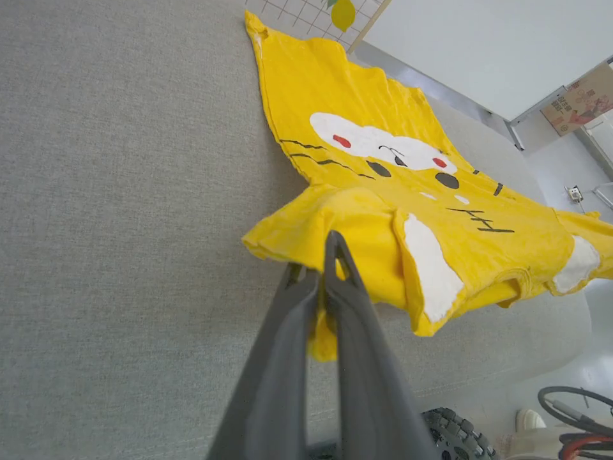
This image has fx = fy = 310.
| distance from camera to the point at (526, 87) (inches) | 56.5 |
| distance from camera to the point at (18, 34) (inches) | 9.2 |
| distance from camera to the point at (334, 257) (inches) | 3.7 |
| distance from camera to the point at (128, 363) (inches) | 7.9 |
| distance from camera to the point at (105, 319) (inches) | 8.0 |
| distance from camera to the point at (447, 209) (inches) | 12.1 |
